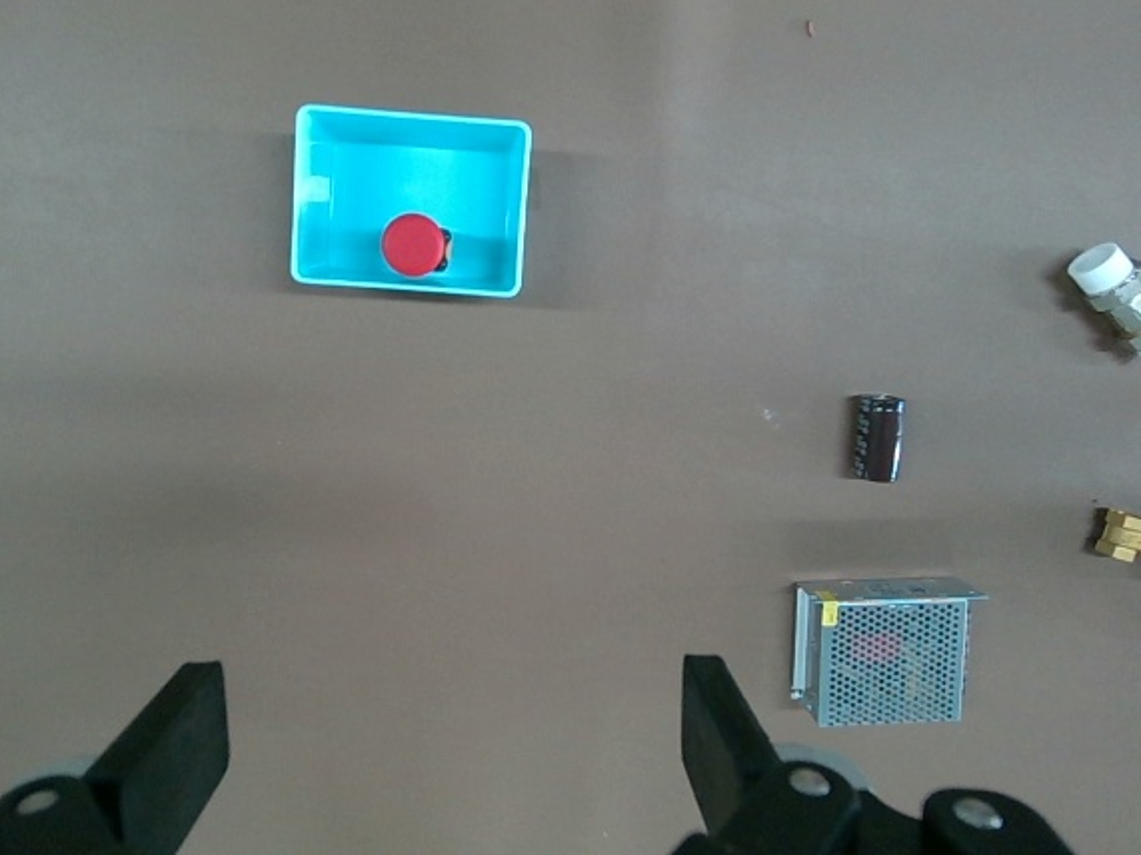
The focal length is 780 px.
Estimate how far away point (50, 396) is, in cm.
55.8
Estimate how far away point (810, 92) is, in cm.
54.7
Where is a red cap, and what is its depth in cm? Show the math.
Pixel: (414, 244)
Endpoints: (382, 245), (444, 245)
Span in pixels = 444 - 382 = 62 px
Physical span ≈ 3.8 cm
Depth = focal length * physical span / span in pixels = 780 * 3.8 / 62 = 47.8 cm
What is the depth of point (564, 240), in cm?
55.6
